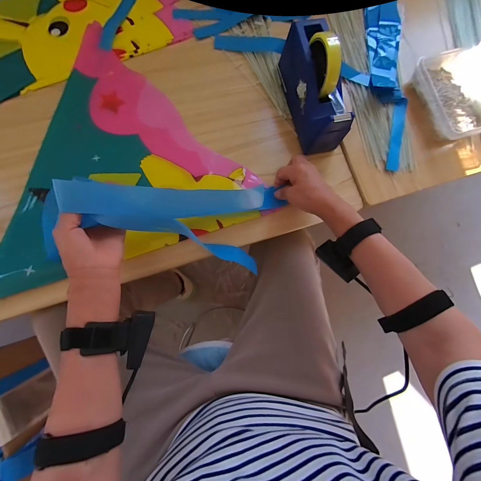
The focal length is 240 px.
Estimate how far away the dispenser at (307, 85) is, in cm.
43.3
